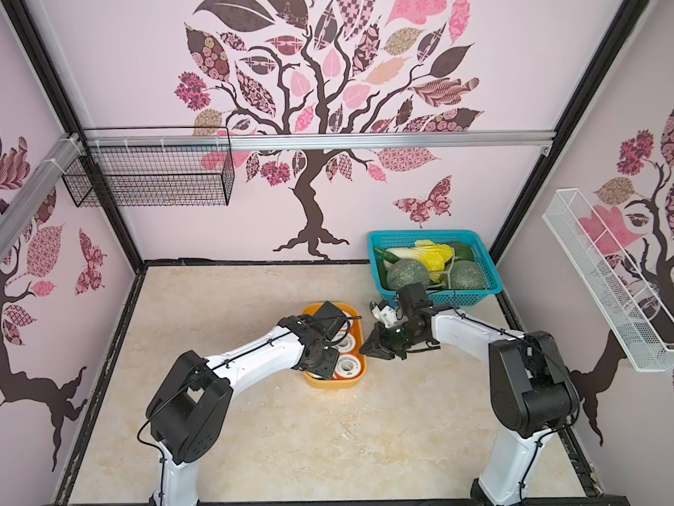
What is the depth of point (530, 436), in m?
0.530
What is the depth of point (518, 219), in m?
1.113
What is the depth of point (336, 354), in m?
0.824
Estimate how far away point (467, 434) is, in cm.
87.7
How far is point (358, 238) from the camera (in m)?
1.217
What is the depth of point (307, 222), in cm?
118.4
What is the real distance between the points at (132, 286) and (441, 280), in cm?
98.6
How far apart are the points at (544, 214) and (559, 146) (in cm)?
17.4
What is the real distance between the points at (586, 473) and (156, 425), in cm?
95.4
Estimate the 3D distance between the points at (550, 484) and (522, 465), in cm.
33.5
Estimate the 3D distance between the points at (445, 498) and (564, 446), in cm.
32.9
